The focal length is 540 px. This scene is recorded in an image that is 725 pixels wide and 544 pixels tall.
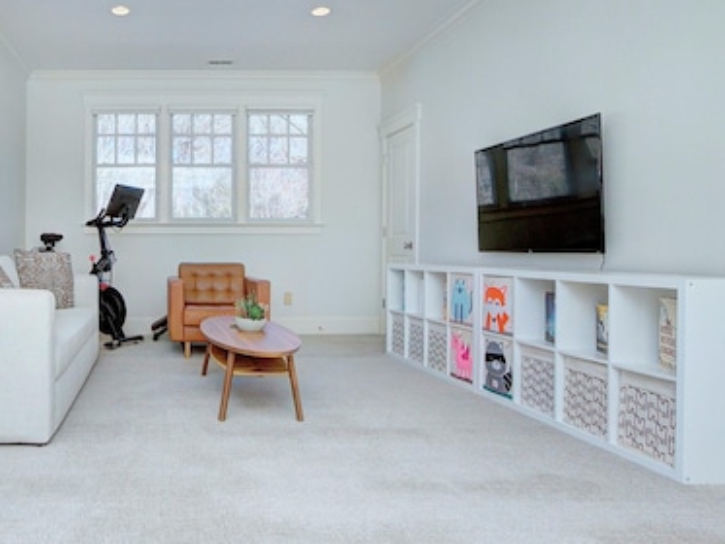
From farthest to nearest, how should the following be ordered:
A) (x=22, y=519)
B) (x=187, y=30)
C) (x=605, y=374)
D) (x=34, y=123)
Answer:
(x=34, y=123), (x=187, y=30), (x=605, y=374), (x=22, y=519)

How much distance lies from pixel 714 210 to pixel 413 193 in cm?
288

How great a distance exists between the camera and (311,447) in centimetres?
243

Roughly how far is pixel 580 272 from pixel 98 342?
11.0 feet

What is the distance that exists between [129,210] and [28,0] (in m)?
1.91

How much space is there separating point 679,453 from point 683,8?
6.44 feet

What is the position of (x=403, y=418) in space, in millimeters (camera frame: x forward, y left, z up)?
(2975, -190, -781)

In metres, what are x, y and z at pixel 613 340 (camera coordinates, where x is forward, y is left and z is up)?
(2.65, -1.08, -0.30)

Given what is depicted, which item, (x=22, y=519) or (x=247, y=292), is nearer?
(x=22, y=519)

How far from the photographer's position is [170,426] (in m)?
2.59

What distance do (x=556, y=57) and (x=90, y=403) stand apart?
3.47 metres

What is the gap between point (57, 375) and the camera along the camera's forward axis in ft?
7.67

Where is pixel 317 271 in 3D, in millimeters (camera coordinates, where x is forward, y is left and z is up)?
(5966, 537, 17)

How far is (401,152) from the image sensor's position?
5539 millimetres

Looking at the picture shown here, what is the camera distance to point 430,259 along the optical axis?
4986 millimetres

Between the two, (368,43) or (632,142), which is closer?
(632,142)

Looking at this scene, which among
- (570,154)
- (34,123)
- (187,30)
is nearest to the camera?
(570,154)

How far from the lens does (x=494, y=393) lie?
3.46 meters

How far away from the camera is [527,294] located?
333 centimetres

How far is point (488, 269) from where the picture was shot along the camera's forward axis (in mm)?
3548

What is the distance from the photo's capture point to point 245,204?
18.8 feet

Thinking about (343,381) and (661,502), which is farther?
(343,381)

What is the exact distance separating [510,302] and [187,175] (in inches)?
149
